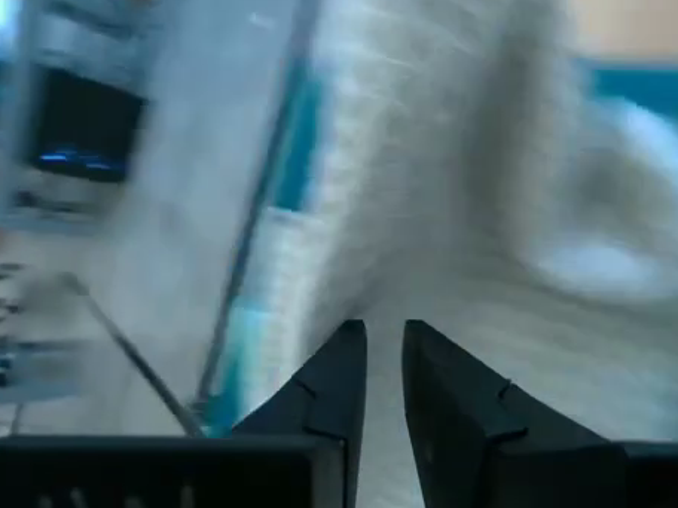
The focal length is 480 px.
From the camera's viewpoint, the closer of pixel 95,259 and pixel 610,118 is pixel 610,118.
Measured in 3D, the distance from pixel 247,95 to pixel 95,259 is 1.5 metres.
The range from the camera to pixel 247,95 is 1.9 metres.
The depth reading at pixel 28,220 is 2.6 metres.
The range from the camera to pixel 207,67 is 2.1 metres.
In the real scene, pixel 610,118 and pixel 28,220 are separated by 3.1 metres, point to point.
